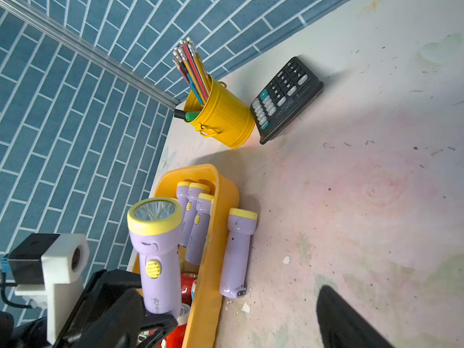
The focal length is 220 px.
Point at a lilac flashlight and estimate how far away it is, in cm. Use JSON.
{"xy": [242, 218], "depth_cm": 32.8}
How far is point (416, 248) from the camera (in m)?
0.20
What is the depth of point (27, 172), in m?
0.59
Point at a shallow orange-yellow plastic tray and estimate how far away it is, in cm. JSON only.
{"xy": [206, 280], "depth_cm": 31.5}
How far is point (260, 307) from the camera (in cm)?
30.4
